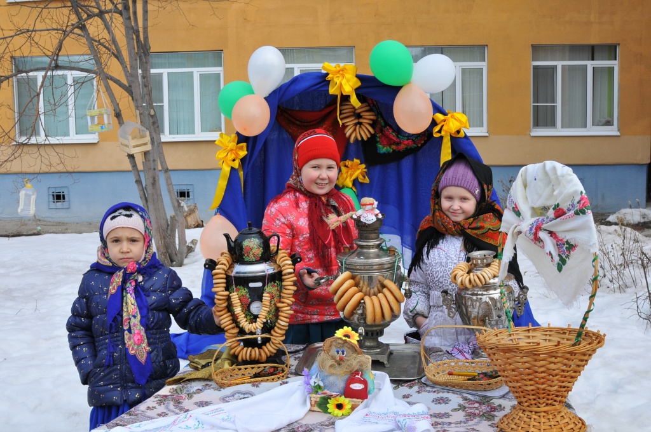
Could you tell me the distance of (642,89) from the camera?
9.49 metres

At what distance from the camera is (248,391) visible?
2098mm

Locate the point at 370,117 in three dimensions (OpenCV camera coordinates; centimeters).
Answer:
(24, -54, 338)

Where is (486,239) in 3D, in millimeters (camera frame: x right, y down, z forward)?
(654, 97, 2523)

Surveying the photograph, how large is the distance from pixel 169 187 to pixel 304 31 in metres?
3.87

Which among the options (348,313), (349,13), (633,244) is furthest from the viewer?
(349,13)

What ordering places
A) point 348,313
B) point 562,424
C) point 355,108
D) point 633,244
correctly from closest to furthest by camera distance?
point 562,424
point 348,313
point 355,108
point 633,244

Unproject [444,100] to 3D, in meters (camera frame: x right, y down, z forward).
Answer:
(1.88, -1.84, 9.84)

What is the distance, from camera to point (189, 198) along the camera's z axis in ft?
32.7

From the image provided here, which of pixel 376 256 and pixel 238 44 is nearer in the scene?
pixel 376 256

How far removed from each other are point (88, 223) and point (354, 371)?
9070mm

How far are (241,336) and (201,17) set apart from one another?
26.8 ft

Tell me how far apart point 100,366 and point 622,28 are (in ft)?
31.0

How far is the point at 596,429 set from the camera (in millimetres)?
3102

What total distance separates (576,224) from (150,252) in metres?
1.51

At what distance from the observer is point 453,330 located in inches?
96.7

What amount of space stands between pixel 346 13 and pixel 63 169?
202 inches

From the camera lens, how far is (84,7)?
5691 millimetres

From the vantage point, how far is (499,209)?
2.63 meters

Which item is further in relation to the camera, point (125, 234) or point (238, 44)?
point (238, 44)

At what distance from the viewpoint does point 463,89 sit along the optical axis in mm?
9719

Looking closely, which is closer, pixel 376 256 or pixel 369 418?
pixel 369 418

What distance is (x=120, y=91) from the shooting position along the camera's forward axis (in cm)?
947
